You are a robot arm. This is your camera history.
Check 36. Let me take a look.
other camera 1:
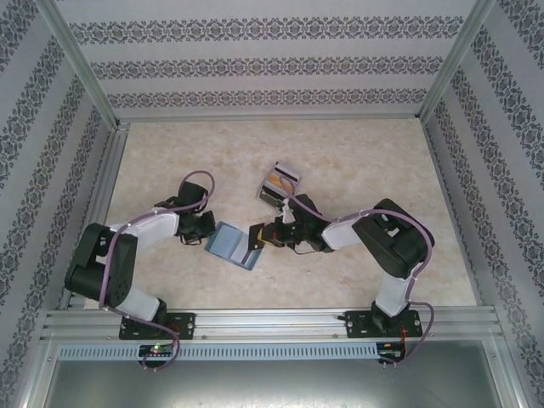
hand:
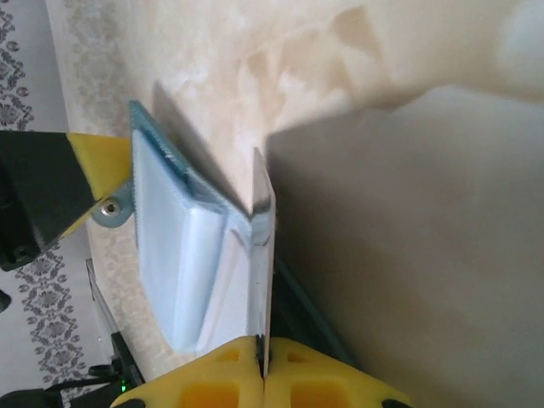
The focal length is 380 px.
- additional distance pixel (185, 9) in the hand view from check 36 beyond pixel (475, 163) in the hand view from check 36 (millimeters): 78
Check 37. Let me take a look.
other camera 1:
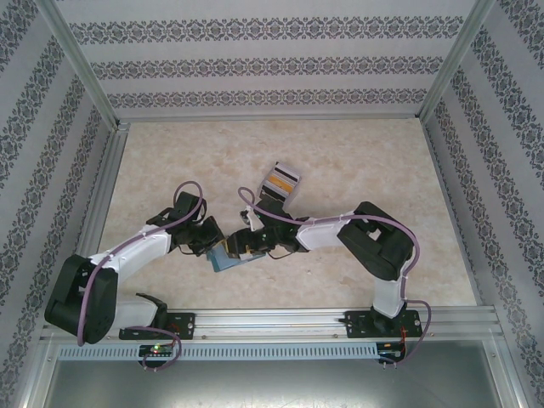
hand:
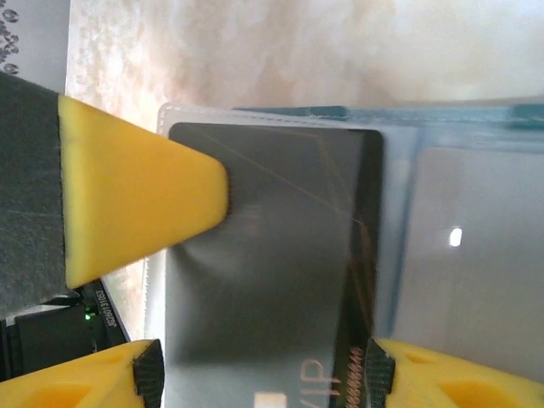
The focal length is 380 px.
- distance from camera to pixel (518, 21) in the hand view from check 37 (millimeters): 79
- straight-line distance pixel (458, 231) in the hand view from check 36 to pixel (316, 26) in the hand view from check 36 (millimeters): 54
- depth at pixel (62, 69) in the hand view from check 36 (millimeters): 437
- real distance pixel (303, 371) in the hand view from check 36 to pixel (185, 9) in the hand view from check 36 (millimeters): 131
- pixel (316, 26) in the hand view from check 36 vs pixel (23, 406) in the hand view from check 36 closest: pixel (316, 26) in the hand view from check 36
